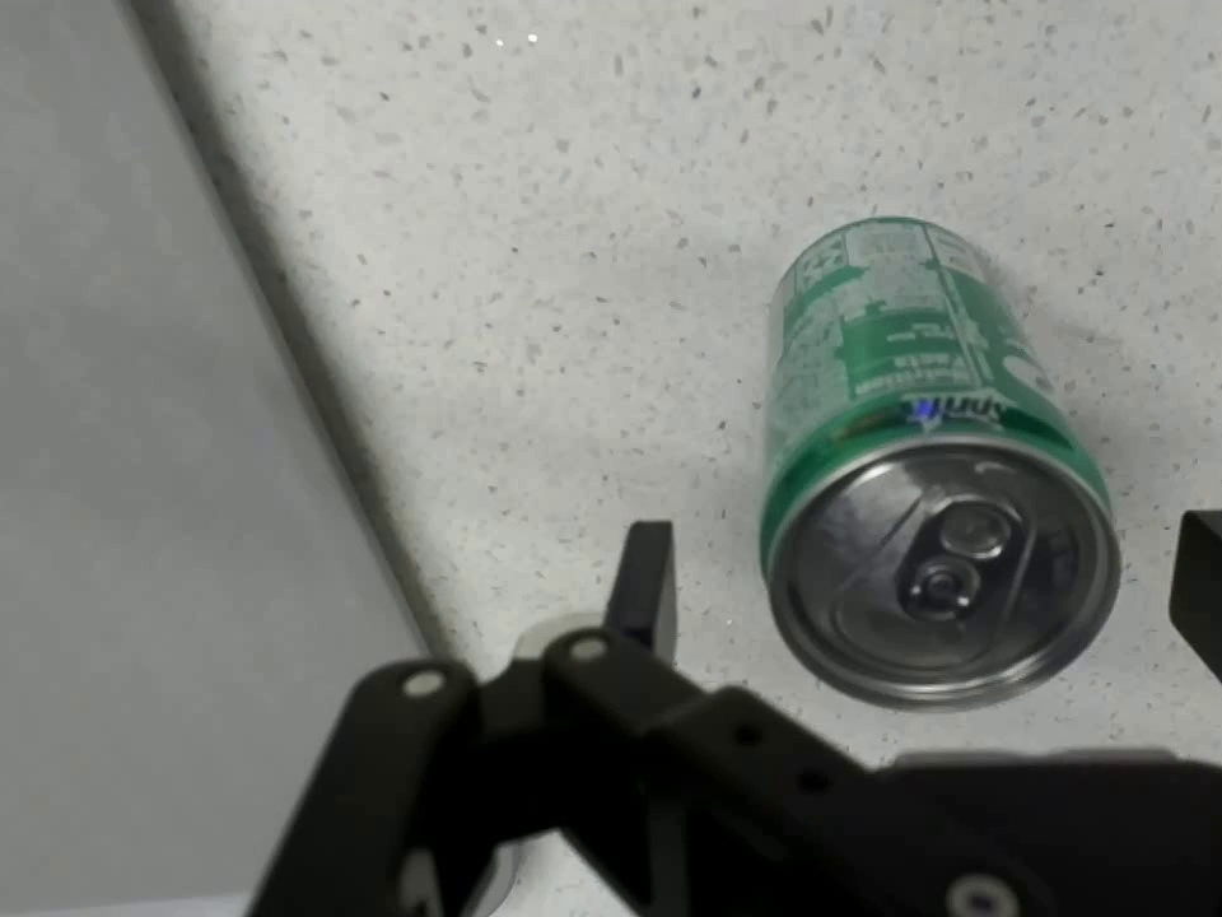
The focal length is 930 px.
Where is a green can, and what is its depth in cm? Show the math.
Position in the image: (937, 533)
Endpoints: (765, 497), (1069, 429)
Size in pixels = √((1069 − 765)² + (497 − 429)²) = 312 px
Physical size ≈ 4.7 cm
Distance from the camera = focal length × physical size ÷ size in pixels = 930 × 4.7 ÷ 312 = 14.0 cm
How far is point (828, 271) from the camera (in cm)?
19.4
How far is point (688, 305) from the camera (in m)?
0.231
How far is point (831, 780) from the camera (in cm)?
8.2
